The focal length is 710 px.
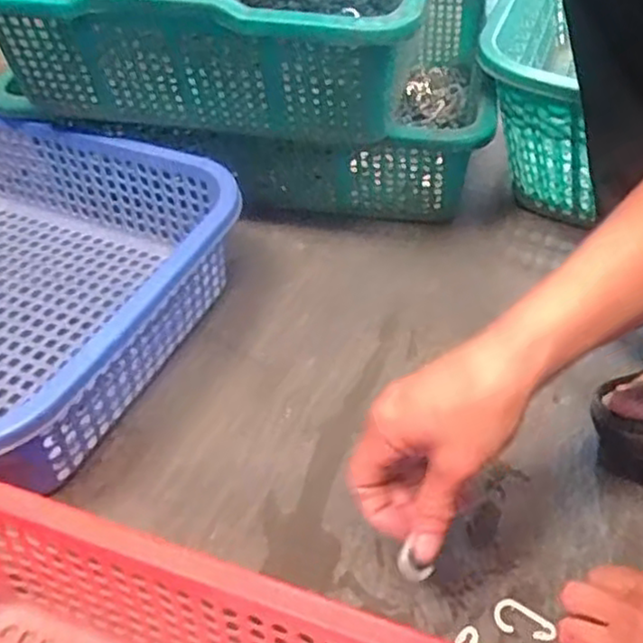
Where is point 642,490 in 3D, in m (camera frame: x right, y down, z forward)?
(0.220, 0.115, 0.489)

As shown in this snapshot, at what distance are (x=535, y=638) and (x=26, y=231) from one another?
0.567m

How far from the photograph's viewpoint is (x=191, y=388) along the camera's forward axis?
582 mm

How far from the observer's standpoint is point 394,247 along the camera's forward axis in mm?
681

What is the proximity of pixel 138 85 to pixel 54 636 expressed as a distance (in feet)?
1.279

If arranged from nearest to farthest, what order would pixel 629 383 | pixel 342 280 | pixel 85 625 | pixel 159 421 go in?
1. pixel 85 625
2. pixel 629 383
3. pixel 159 421
4. pixel 342 280

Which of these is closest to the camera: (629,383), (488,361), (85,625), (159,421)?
(488,361)

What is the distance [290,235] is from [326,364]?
0.164 m

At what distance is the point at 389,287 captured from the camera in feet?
2.117

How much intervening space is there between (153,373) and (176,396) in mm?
25

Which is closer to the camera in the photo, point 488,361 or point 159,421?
point 488,361

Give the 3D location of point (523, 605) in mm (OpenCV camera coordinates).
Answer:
(124, 170, 451)

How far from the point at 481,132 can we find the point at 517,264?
0.134 meters

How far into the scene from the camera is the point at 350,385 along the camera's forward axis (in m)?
0.574

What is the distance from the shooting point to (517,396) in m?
0.337

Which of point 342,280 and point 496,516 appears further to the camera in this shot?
point 342,280

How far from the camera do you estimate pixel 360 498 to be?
38.1cm

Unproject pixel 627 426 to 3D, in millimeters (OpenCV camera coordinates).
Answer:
(197, 67, 456)

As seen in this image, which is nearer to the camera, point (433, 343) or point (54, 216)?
point (433, 343)

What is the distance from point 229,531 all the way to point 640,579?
0.838 ft

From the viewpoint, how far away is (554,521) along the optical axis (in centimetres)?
48.0

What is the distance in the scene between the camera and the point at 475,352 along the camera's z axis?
0.348 m

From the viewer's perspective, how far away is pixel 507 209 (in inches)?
27.91
